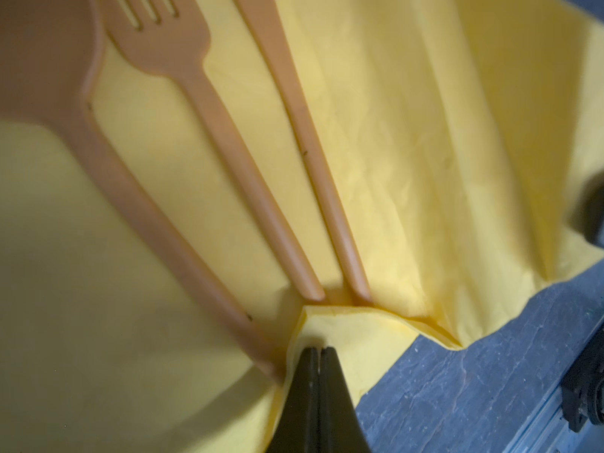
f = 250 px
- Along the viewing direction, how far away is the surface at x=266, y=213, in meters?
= 0.084
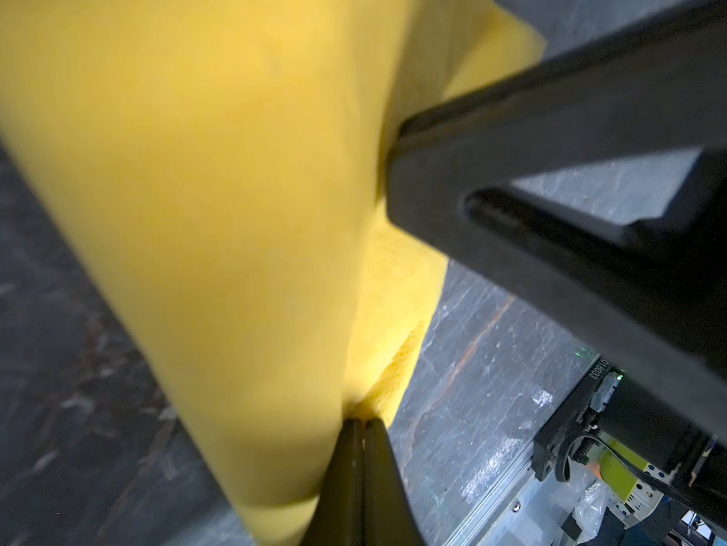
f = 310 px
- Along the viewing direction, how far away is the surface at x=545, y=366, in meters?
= 0.198
